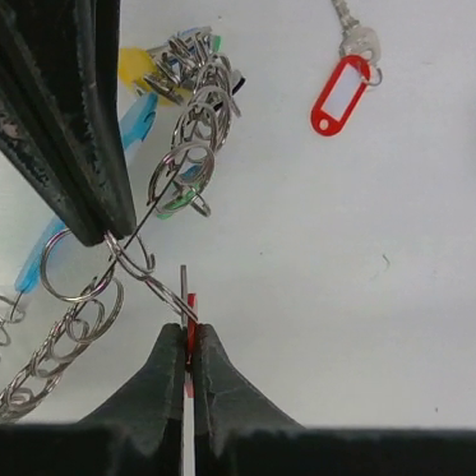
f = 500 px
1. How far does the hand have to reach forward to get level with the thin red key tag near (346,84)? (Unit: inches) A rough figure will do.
7
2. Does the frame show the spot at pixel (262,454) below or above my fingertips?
below
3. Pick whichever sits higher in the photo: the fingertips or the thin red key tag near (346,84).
the thin red key tag near (346,84)
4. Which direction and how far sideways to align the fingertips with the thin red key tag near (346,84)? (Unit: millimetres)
right: 88
